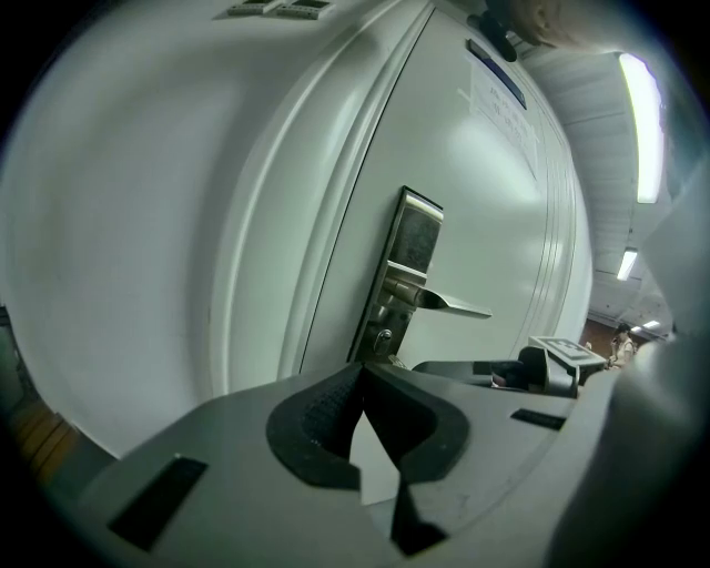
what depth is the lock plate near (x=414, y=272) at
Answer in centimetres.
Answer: 20.3 cm
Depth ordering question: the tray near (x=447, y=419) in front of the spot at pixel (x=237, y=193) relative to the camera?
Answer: tray not found
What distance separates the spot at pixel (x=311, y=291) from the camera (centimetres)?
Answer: 18.4 cm
